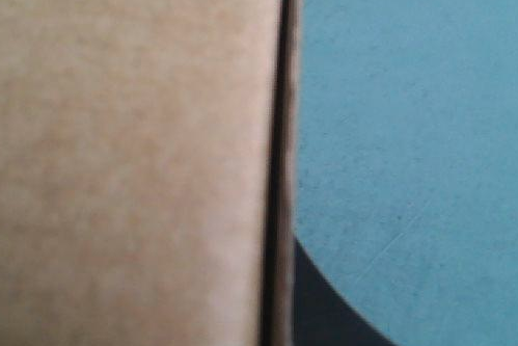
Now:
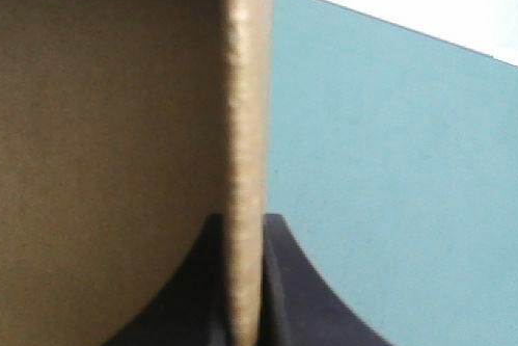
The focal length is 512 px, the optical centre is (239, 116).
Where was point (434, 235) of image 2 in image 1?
out of view
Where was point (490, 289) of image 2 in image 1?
out of view
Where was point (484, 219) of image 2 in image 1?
out of view
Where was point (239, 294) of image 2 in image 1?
moved
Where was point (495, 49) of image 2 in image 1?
out of view
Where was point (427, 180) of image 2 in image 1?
out of view
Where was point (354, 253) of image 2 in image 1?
out of view
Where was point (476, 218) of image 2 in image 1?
out of view
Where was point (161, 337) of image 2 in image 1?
on the gripper
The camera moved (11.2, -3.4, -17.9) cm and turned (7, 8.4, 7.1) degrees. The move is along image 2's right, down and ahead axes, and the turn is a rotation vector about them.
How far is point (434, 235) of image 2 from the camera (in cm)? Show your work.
Match in image 1: out of view, so can't triangulate
Depth: about 49.3 cm
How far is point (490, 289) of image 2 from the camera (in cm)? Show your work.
Match in image 1: out of view, so can't triangulate
Depth: about 48.1 cm
